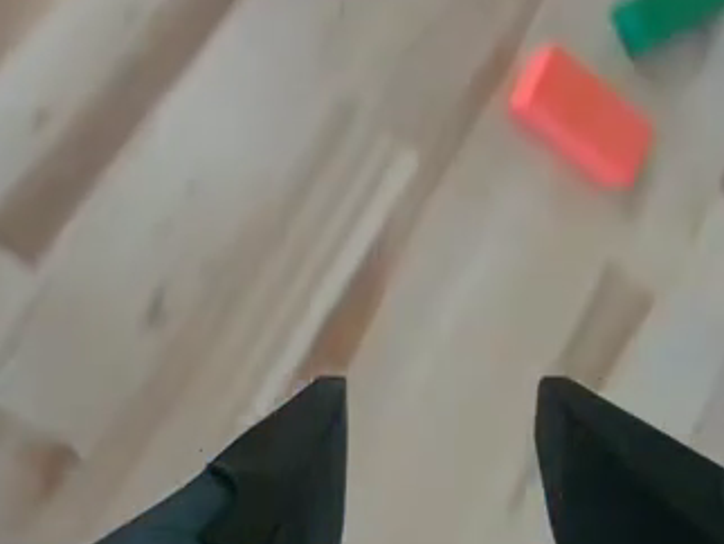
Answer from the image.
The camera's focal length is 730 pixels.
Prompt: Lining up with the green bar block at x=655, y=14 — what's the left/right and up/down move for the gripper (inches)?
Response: Right: 4.3 inches; up: 2.3 inches.

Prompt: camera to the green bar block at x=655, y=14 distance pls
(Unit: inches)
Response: 12.8 inches.

